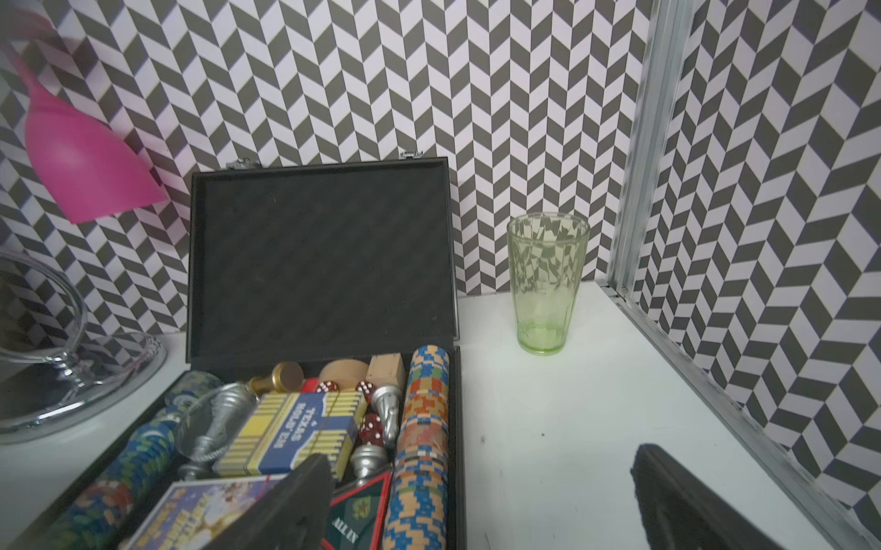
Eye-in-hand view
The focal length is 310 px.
- fingers to the green tumbler forward along the tool axis: 0.219 m.
- tool tip to the flat black case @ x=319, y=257: 0.308 m.
- the green tumbler left or right of hand: Right.
